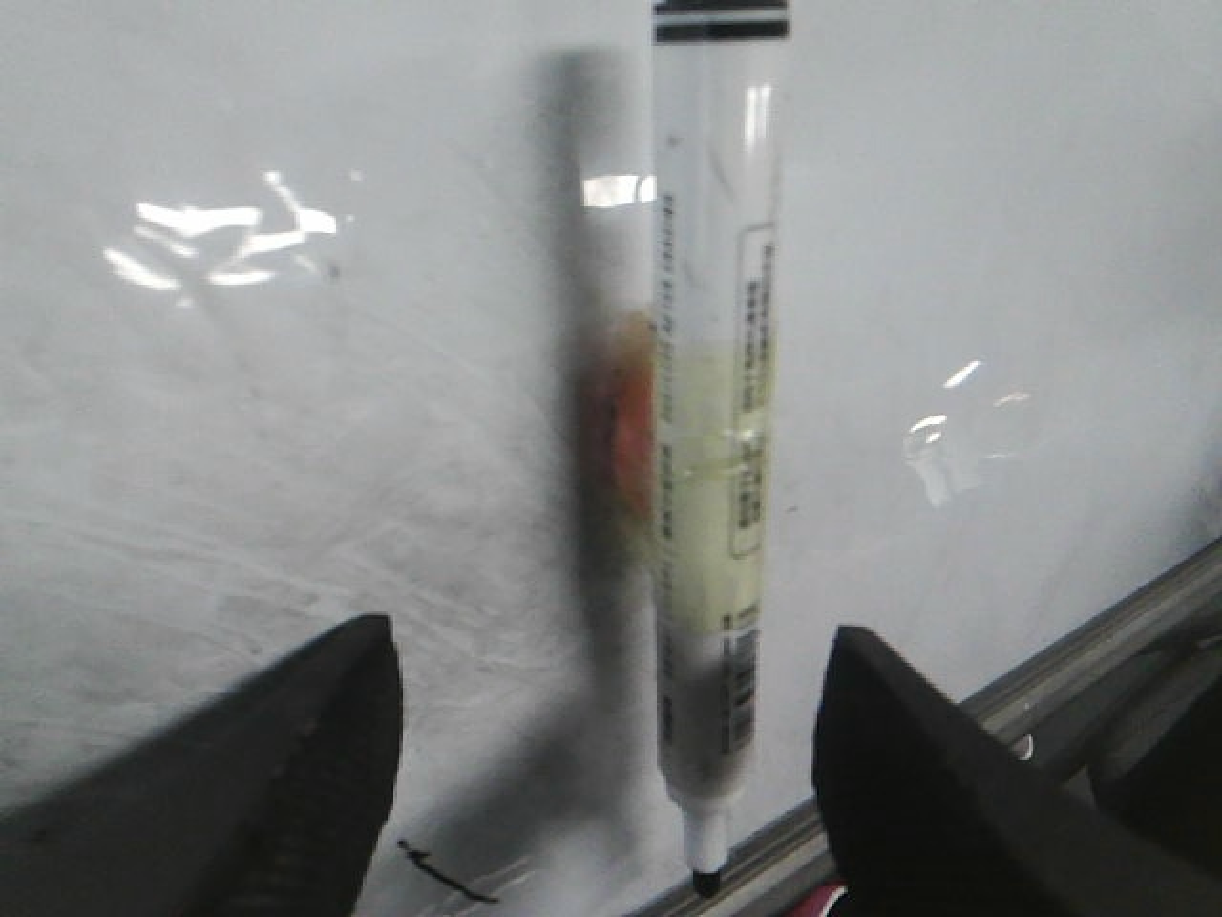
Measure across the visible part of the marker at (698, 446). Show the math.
True span: about 1.5 cm
Endpoints: (655, 445), (766, 448)
Apparent span = sqrt((766 - 655)^2 + (448 - 445)^2) = 111 px
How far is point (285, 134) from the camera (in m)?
0.104
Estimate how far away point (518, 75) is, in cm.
11.9
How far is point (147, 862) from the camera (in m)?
0.065
